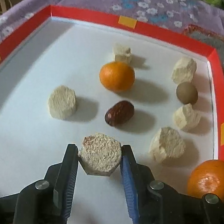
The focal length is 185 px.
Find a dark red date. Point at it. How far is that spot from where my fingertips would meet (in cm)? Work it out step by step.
Where the fingertips would meet: at (97, 155), depth ≈ 13.1 cm
Dark red date: at (119, 113), depth ≈ 15.5 cm
Ahead = object depth − fingertip depth = 15.5 − 13.1 = 2.4 cm
Right of the fingertips ≈ 1.8 cm
Down from the fingertips ≈ -2.9 cm
Total distance = √(ahead² + right² + down²) = √(2.4² + 1.8² + (-2.9)²) = 4.2 cm
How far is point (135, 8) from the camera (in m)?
0.32
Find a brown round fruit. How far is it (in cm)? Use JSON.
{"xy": [187, 92], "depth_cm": 17.3}
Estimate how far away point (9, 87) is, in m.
0.18
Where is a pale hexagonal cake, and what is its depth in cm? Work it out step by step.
Location: (99, 157)
Opposite edges: (78, 152), (121, 156)
Size in the image = √((121 − 78)² + (156 − 152)²) = 43 px
True size ≈ 2.6 cm
Distance from the camera = focal length × true size / size in the image = 185 × 2.6 / 43 = 11.2 cm
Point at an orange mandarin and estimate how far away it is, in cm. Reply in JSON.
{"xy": [212, 178], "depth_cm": 8.9}
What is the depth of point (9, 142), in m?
0.15
